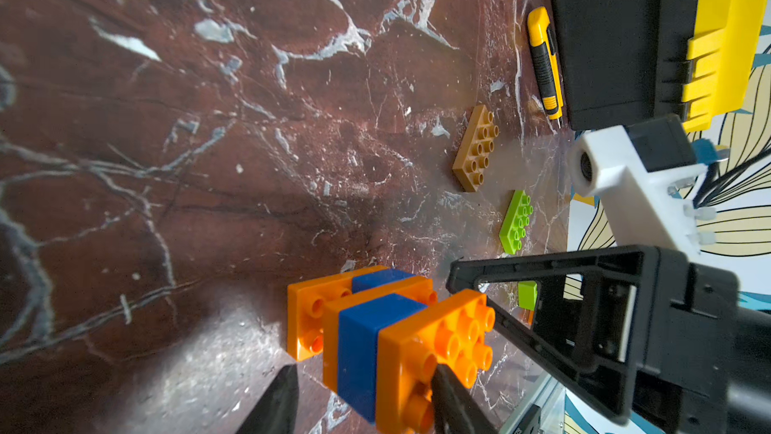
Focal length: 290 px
Distance of the tan plate near (476, 148) from the gripper fingertips? Tell me briefly. About 19.3 cm straight-line.
remaining TCP advance to the knife near (545, 61)? Tell me briefly. Around 31.5 cm forward.
Check: the green plate near (516, 221) lies to the left of the end effector? No.
Looking at the wrist camera feed, what's the up/down separation between the knife near (545, 61) and the gripper's pointing line? Tell me briefly. Roughly 8.7 cm up.
